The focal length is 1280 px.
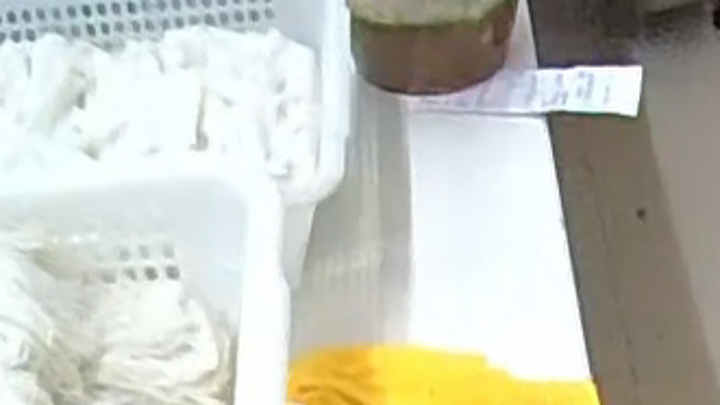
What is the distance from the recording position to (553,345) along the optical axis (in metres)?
1.076

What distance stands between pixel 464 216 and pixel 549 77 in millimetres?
144

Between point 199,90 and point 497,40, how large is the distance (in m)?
0.234

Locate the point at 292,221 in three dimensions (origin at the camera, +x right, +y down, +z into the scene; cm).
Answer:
(-3.4, 0.9, 66.0)

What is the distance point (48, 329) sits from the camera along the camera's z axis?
0.626 metres

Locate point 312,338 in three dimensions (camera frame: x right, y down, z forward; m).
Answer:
(-0.029, 0.083, 0.786)

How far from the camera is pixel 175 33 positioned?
0.885 m

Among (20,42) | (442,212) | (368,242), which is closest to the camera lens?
(368,242)

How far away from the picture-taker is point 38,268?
2.158 ft

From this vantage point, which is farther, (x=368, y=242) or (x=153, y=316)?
(x=368, y=242)

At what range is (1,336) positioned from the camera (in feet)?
2.020

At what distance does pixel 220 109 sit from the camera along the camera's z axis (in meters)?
0.797

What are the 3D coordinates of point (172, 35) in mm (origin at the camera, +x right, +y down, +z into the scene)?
(-127, -114, 884)

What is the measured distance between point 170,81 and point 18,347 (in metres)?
0.262

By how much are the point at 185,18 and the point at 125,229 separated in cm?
25.0

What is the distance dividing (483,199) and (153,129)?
29.0 centimetres

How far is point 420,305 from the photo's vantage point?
1.071 metres

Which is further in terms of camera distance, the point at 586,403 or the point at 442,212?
the point at 442,212

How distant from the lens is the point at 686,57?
256.0 centimetres

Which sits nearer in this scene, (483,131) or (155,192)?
(155,192)

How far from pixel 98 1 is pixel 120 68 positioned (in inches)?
2.66

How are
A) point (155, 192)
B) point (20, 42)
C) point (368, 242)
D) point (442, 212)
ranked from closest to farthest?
1. point (155, 192)
2. point (368, 242)
3. point (20, 42)
4. point (442, 212)

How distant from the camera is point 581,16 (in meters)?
2.539
